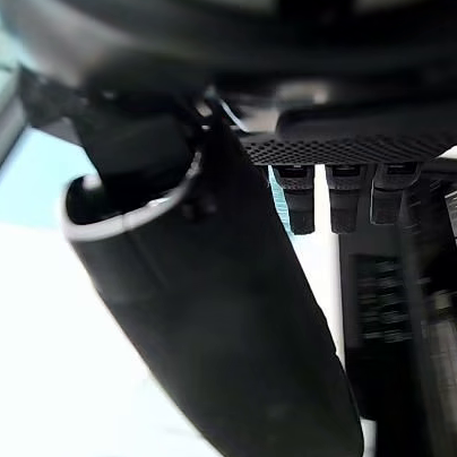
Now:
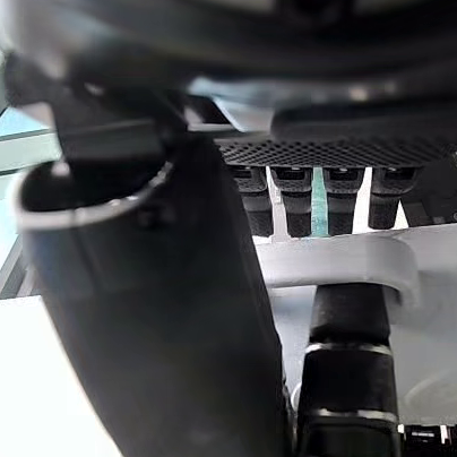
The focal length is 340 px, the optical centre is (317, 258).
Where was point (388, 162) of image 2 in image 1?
on the gripper
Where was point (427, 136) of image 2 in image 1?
on the gripper
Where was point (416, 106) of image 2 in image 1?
on the gripper
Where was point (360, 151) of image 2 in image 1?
on the gripper
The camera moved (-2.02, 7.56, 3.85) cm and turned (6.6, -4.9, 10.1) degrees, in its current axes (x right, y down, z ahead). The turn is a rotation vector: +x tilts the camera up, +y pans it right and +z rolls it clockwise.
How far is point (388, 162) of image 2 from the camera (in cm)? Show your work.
Match in image 1: it moves with the camera, so can't triangulate
Depth by eye ≈ 7.4 cm
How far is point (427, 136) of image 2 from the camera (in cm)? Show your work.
Match in image 1: it moves with the camera, so can't triangulate
Depth by eye ≈ 6.0 cm
